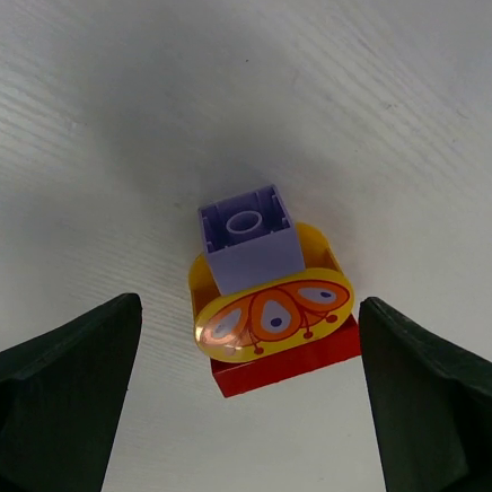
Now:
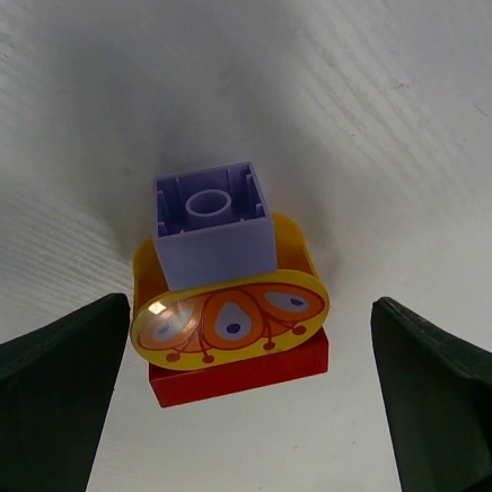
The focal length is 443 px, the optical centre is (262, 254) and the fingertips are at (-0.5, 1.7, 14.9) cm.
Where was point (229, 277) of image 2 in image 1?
[267, 279]
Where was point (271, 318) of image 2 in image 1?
[306, 310]
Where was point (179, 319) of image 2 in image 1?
[232, 319]
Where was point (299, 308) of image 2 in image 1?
[328, 300]
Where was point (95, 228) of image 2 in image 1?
[155, 253]
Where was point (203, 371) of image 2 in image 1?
[256, 362]
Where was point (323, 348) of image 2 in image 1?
[354, 333]
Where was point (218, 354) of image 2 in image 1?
[266, 346]
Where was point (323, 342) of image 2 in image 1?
[353, 327]
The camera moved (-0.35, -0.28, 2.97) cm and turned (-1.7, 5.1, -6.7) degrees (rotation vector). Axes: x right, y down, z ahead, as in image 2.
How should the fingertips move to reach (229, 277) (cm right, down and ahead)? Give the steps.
In image 1: (267, 279)
Lens distortion: small
With the camera's turn undone = (267, 279) rotated by (1.7, -5.1, 6.7) degrees = (225, 264)
Parallax in y = 264 − 277 = -13 px
Pixels from centre = 264 − 254 = 10 px
Depth = (focal length × move down − pixels from centre × move ahead) / parallax = (443 × (-0.28) − 10 × 2.97) / (-13) = (-124.04 − 29.7) / (-13) = -153.74 / (-13) = 11.8 cm
Right of the camera = (x − centre x) × depth / focal length = (229 − 262) × 11.8 / 443 = -0.9 cm
Down from the camera = (y − centre y) × depth / focal length = (277 − 254) × 11.8 / 443 = 0.6 cm
From the fingertips = (right, down, depth) − fingertips = (-0.9, 0.6, 11.8) − (-0.5, 1.7, 14.9) = (-0.4, -1.1, -3.1) cm
Between the fingers? no
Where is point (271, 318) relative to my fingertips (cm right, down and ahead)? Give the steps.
In image 1: (306, 310)
Lens distortion: small
With the camera's turn undone = (306, 310) rotated by (1.7, -5.1, 6.7) degrees = (260, 299)
Parallax in y = 299 − 318 = -19 px
Pixels from centre = 299 − 254 = 45 px
Depth = (focal length × move down − pixels from centre × move ahead) / parallax = (443 × (-0.28) − 45 × 2.97) / (-19) = (-124.04 − 133.65) / (-19) = -257.69 / (-19) = 13.6 cm
Right of the camera = (x − centre x) × depth / focal length = (271 − 262) × 13.6 / 443 = 0.3 cm
Down from the camera = (y − centre y) × depth / focal length = (318 − 254) × 13.6 / 443 = 2.0 cm
From the fingertips = (right, down, depth) − fingertips = (0.3, 2.0, 13.6) − (-0.5, 1.7, 14.9) = (0.8, 0.3, -1.3) cm
Between the fingers? yes
